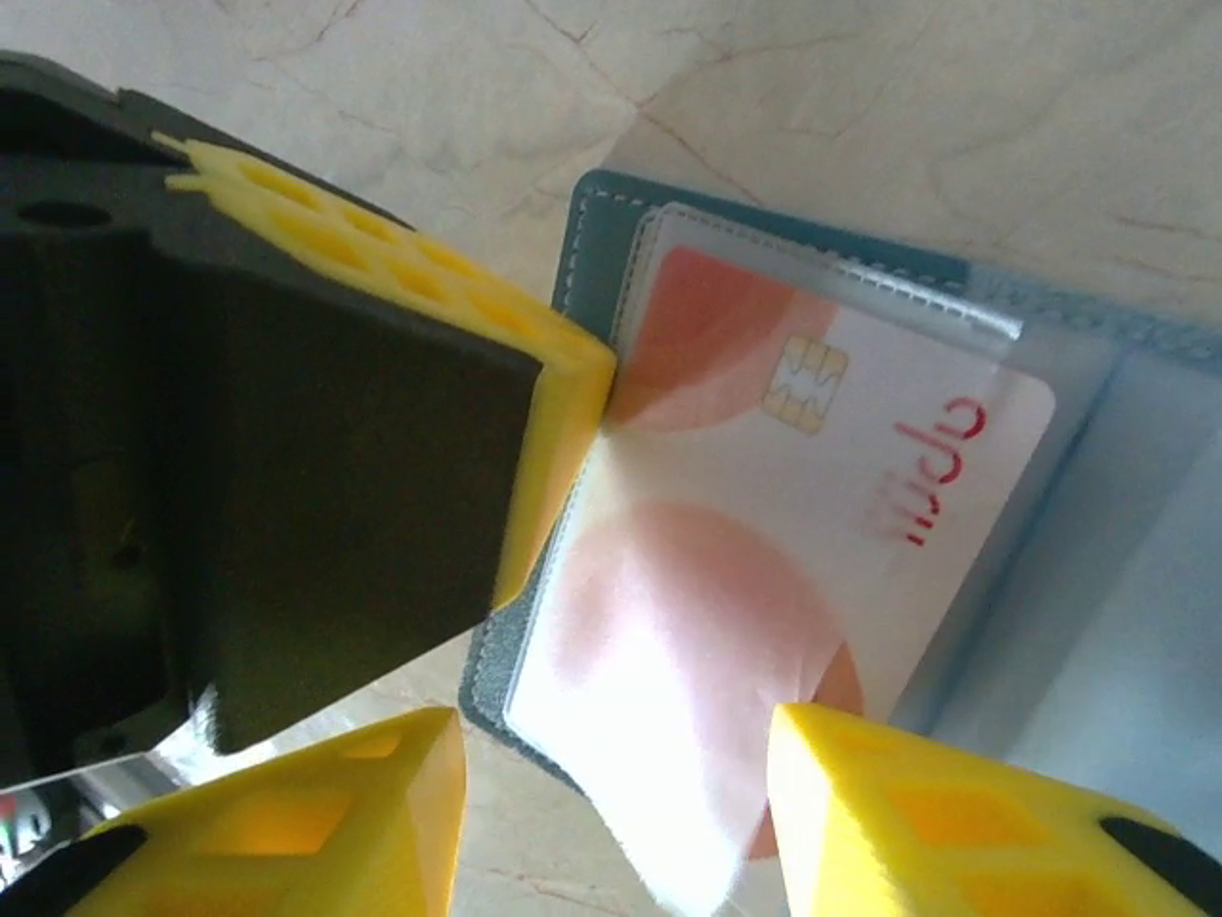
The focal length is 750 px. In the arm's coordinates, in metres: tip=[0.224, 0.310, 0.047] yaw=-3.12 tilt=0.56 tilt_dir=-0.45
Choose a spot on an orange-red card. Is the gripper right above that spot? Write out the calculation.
Orange-red card: pixel (764, 497)
Going straight down, the gripper lands at: (688, 666)
Offset right in the picture ≈ 0.011 m
Offset up in the picture ≈ 0.027 m
Picture right, in the arm's axes = (cos(yaw), sin(yaw)) = (cos(-3.12), sin(-3.12)) = (-1.000, -0.022)
Picture up, in the arm's axes = (-sin(yaw), cos(yaw)) = (0.022, -1.000)
Move = offset right * picture right + offset up * picture up = 0.011 * (-1.000, -0.022) + 0.027 * (0.022, -1.000) = (-0.010, -0.027) m
New position = tip + move = (0.224, 0.310) + (-0.010, -0.027) = (0.214, 0.283) m
Length of the move = sqrt((-0.010)^2 + (-0.027)^2) = 0.029 m
Lined up (within 0.02 m)? 0.029 >= 0.02, so no
